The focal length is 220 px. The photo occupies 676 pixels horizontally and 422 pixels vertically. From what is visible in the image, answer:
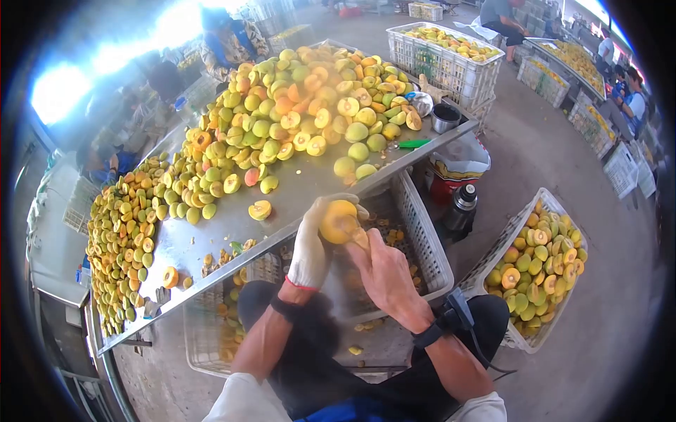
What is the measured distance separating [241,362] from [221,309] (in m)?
0.71

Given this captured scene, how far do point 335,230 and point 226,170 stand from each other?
0.57 m

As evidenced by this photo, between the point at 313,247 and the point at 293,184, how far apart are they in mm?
366

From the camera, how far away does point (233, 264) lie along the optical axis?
1.554ft

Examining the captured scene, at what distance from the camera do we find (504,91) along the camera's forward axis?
4.163 feet

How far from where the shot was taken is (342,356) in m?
0.72

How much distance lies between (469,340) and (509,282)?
0.39 metres

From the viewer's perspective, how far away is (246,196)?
25.18 inches

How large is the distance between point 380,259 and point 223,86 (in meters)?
1.43

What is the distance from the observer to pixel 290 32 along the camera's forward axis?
2373mm

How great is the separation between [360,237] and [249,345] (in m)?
0.27

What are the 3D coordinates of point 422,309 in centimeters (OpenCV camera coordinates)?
(11.4, 14.3, 28.0)

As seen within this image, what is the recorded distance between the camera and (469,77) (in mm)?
675

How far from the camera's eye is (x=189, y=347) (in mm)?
566

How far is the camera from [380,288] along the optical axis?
0.942 feet

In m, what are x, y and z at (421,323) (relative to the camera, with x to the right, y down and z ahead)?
(0.112, 0.160, 0.268)

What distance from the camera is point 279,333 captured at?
0.30 metres

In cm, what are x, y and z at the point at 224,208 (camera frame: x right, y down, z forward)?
(-39.5, -1.4, 63.3)
